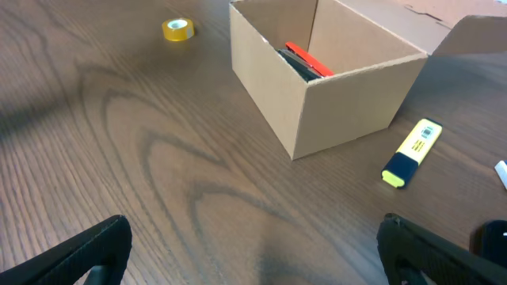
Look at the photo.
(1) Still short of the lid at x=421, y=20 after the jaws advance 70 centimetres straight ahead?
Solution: no
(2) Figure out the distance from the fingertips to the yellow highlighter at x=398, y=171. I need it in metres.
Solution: approximately 0.22 metres
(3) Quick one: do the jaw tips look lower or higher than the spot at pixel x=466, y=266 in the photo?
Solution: higher
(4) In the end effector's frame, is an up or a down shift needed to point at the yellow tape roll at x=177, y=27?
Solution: up
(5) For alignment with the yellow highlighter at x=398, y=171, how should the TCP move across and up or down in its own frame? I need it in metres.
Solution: right 0.15 metres, down 0.06 metres
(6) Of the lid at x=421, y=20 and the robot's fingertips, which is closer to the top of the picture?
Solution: the lid at x=421, y=20
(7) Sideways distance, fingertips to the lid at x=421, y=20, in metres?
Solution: right 0.23 metres
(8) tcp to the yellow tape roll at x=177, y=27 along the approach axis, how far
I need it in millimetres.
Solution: approximately 422 millimetres
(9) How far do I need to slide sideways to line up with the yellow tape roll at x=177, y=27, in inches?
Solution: left 5 inches
